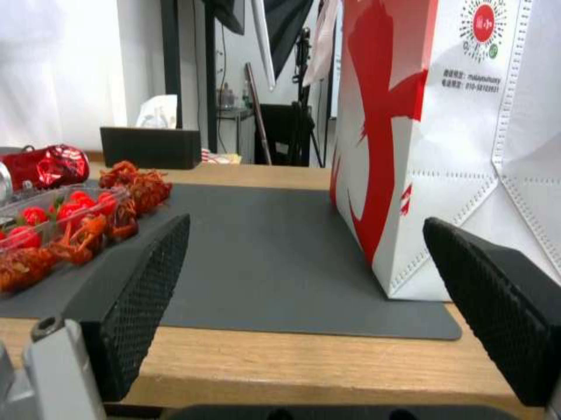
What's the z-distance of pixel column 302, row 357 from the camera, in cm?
Pixel column 302, row 357 sits about 21.8 centimetres away.
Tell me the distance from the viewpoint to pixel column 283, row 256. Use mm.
357 millimetres.
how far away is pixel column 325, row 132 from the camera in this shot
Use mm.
It's about 2632 millimetres away.
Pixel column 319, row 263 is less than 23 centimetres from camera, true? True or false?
False
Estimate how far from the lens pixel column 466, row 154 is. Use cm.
I'd say 25.1 centimetres.
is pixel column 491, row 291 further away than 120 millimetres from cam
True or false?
False
